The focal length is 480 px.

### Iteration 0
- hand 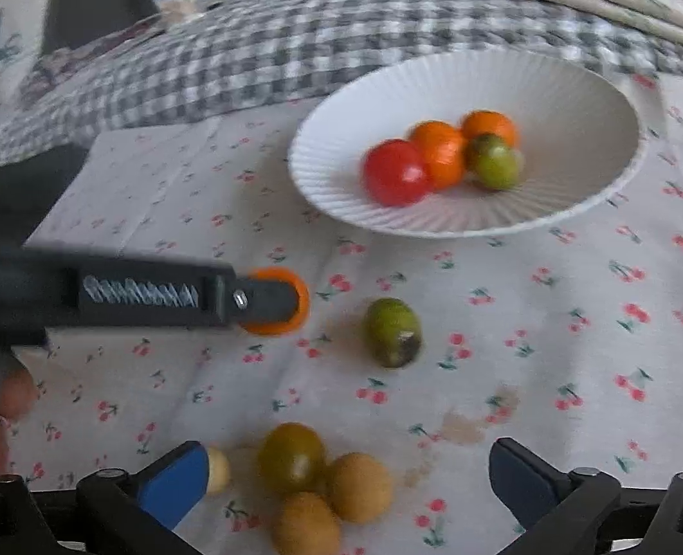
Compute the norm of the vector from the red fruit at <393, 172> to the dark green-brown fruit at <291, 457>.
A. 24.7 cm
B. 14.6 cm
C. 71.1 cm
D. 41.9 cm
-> B.

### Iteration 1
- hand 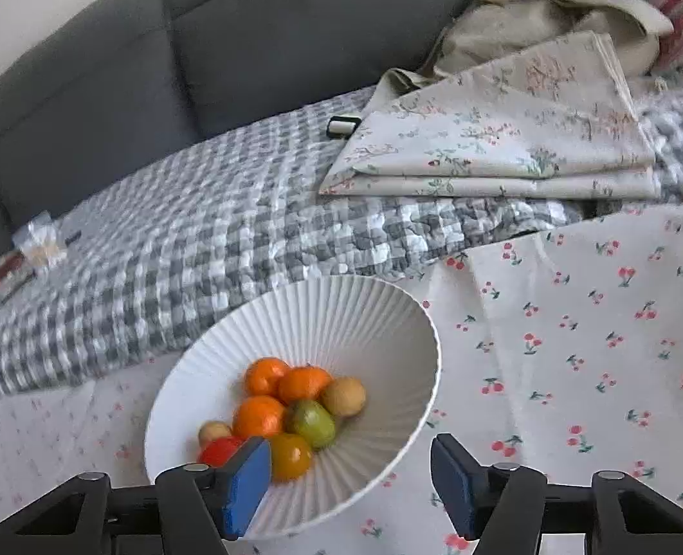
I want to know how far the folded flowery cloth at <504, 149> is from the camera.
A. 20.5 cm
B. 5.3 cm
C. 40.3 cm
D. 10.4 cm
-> C.
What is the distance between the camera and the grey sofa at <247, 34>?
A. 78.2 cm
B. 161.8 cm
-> A.
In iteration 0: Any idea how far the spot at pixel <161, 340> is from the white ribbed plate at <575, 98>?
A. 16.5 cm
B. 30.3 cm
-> B.
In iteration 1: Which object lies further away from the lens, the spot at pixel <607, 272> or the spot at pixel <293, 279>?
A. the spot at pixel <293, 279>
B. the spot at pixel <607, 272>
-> A.
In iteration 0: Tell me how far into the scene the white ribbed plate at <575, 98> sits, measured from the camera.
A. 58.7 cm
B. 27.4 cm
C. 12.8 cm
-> B.
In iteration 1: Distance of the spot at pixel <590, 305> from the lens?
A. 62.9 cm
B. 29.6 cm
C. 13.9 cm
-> B.
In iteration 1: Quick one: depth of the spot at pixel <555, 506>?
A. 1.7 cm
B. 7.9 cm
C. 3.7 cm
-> B.
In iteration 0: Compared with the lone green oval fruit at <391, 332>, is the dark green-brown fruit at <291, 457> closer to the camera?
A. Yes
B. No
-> A.
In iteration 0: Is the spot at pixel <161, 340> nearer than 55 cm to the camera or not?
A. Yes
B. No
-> A.
